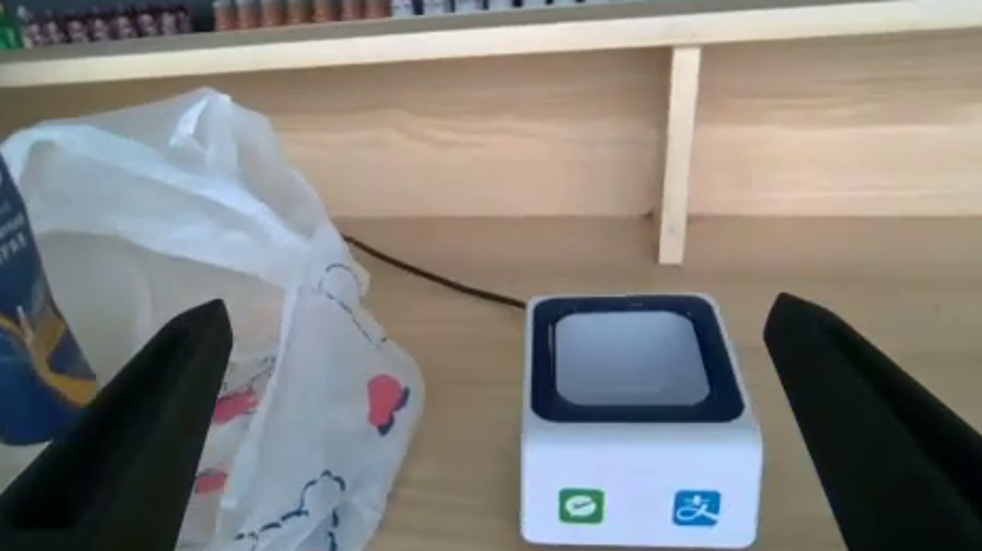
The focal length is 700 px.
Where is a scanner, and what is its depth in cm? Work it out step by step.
Location: (639, 426)
Opposite edges: (524, 417), (757, 423)
Apparent size = sqrt((757 - 524)**2 + (423 - 417)**2) = 233 px
True size ~ 9.1 cm
Depth = focal length * true size / apparent size = 700 * 9.1 / 233 = 27.3 cm
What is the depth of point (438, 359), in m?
0.44
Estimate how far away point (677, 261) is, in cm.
53.1
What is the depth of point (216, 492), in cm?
35.0
